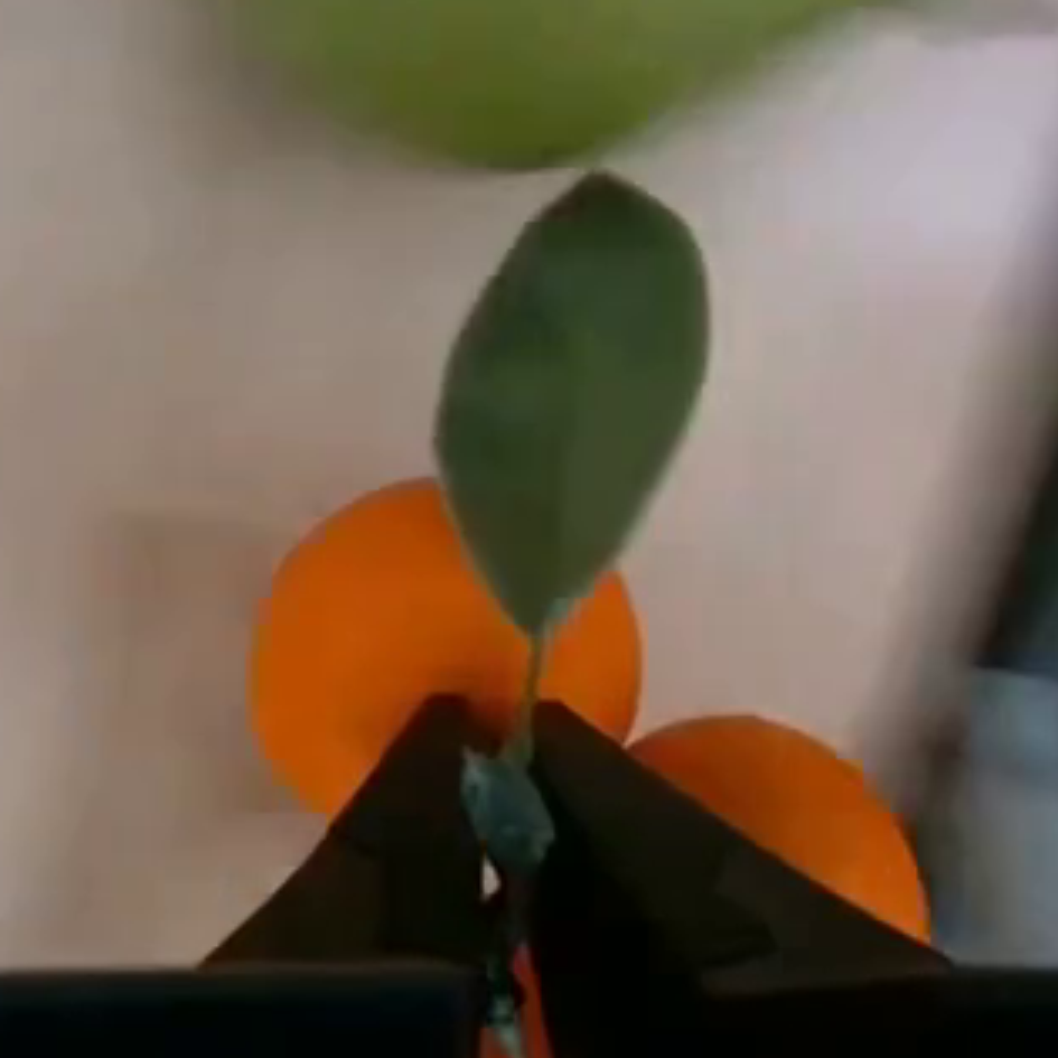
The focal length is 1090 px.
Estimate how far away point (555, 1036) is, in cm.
8.5
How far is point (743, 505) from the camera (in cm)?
16.3
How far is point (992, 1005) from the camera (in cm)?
3.4
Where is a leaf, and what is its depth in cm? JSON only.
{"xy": [576, 361], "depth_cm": 9.6}
